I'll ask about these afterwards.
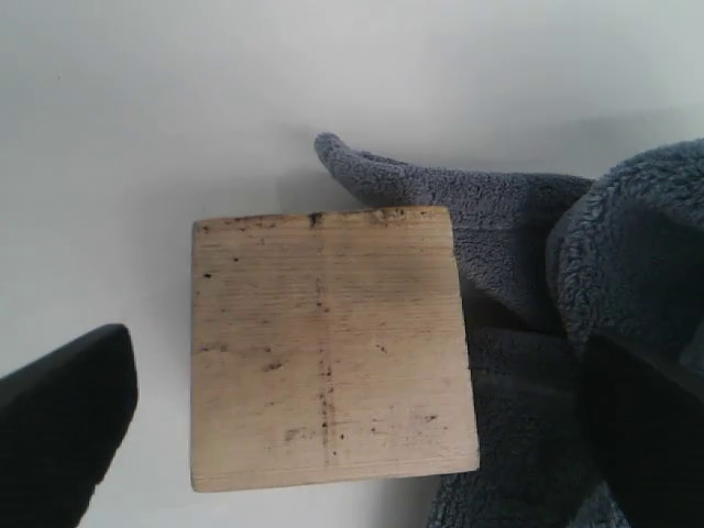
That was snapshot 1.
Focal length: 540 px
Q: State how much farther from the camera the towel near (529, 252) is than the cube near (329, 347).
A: about 4.8 cm
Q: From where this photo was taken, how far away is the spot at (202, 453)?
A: about 14.7 cm
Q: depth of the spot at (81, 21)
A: about 25.8 cm
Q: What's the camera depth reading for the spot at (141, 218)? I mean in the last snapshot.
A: about 23.7 cm
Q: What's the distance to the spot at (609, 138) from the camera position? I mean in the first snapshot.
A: about 26.0 cm
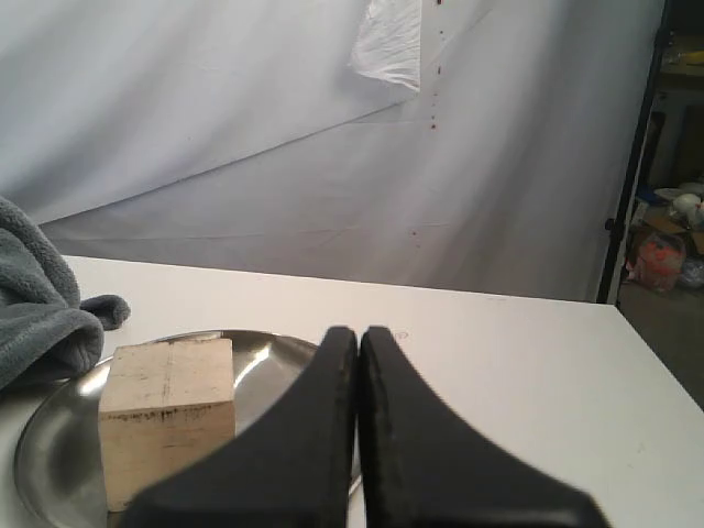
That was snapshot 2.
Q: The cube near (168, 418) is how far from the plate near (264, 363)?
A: about 18.4 cm
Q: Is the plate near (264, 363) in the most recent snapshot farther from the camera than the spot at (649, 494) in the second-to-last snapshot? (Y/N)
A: Y
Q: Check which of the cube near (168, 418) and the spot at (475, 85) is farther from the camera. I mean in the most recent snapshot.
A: the spot at (475, 85)
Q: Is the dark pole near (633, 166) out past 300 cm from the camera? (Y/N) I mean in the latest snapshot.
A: N
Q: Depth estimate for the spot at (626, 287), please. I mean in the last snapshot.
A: about 286.7 cm
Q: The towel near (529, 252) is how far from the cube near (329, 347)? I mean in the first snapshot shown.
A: about 9.2 cm
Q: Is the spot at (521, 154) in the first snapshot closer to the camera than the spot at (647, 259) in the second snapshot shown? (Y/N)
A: Y
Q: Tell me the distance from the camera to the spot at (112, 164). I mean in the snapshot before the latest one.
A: about 24.3 cm
